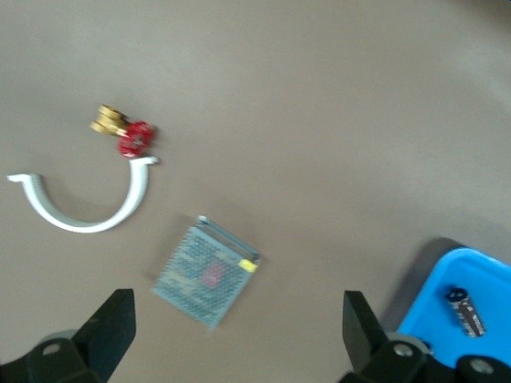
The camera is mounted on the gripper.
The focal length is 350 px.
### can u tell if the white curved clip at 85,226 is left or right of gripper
left

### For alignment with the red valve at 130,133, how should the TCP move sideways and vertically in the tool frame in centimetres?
15.4 cm to the left; 9.1 cm up

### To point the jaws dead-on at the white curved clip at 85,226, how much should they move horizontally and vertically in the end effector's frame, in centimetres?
23.5 cm to the left; 3.6 cm down

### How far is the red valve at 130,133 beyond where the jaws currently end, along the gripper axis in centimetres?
28.6 cm

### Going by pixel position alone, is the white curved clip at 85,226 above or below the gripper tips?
above

